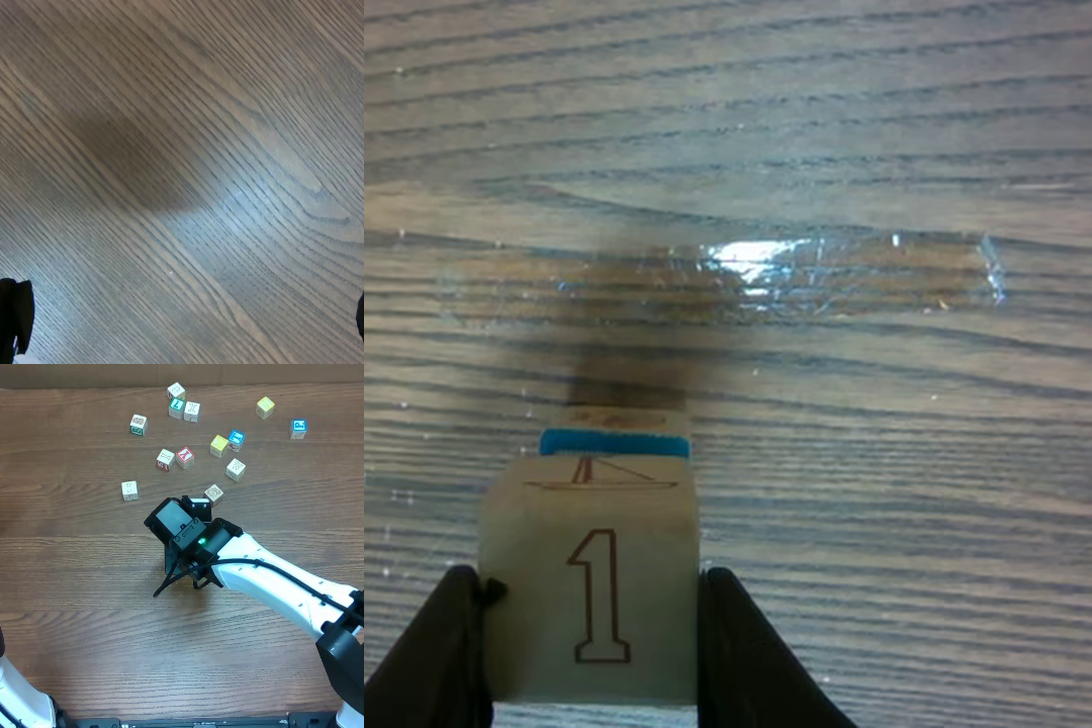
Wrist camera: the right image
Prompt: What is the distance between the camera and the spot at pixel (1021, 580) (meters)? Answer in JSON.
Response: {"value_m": 0.166}

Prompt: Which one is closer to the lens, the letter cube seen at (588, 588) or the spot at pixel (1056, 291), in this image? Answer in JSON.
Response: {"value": "letter cube seen at (588, 588)"}

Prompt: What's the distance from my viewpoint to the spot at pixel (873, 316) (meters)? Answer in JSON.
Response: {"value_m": 0.159}

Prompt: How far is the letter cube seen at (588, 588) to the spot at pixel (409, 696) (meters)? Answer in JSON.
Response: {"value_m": 0.029}

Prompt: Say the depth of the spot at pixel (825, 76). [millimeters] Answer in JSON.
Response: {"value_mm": 154}

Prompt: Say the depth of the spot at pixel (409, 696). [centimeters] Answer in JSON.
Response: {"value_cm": 5.8}

